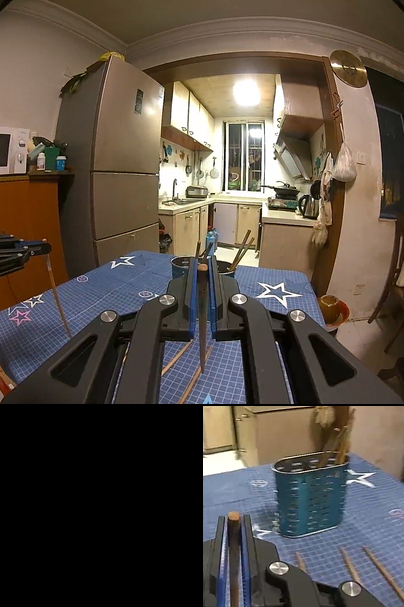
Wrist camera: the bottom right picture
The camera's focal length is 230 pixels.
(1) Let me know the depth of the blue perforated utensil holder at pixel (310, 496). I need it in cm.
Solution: 43.1 cm
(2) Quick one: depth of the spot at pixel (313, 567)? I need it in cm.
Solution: 39.6 cm
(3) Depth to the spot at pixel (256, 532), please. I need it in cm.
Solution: 47.0 cm
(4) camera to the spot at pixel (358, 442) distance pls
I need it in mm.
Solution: 1561 mm
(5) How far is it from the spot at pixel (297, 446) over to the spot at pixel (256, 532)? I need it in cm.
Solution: 133.8 cm
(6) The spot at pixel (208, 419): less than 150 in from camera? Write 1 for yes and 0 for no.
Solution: 1
